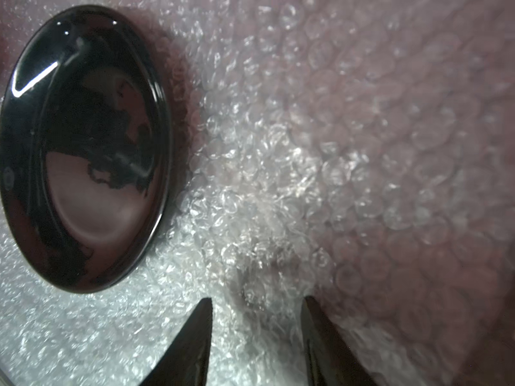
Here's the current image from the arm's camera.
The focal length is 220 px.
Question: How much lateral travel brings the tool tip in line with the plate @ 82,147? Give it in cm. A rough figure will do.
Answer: left by 11 cm

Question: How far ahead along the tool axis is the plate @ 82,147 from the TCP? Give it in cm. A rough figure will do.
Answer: 7 cm

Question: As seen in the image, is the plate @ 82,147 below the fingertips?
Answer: no

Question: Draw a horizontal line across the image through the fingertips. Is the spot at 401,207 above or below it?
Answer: above

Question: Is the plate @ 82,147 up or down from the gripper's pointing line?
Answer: up

